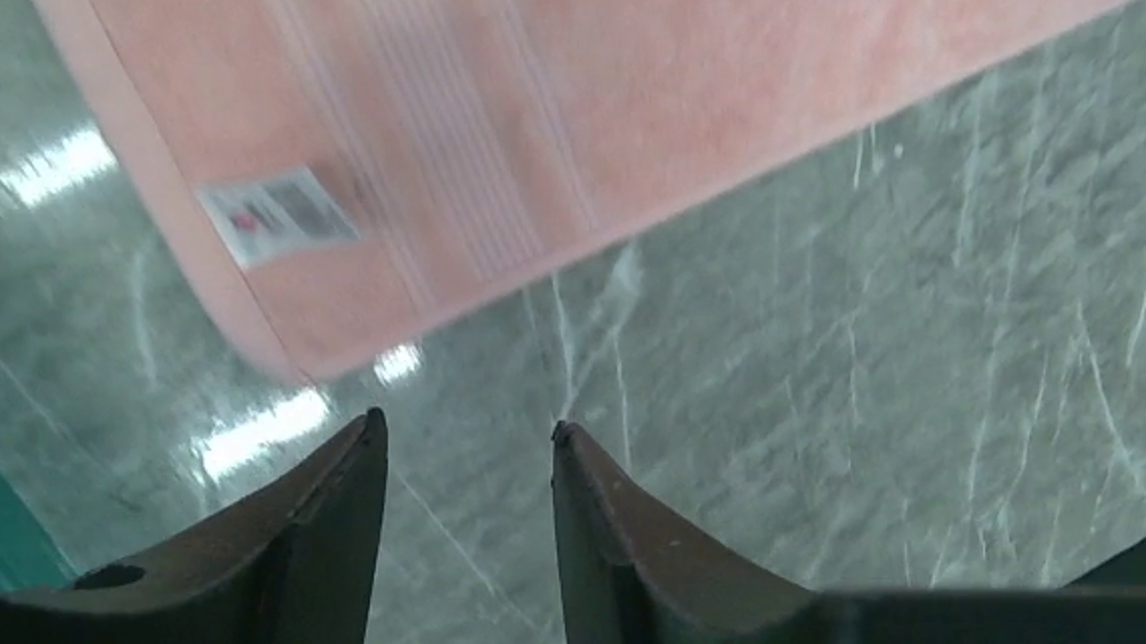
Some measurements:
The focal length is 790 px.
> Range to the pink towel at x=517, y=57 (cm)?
approximately 26.2 cm
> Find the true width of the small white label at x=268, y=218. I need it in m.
approximately 0.024 m
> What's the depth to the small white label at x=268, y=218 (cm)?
approximately 25.7 cm
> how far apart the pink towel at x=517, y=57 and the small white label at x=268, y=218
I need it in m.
approximately 0.098 m
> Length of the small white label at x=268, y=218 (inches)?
approximately 1.5 in
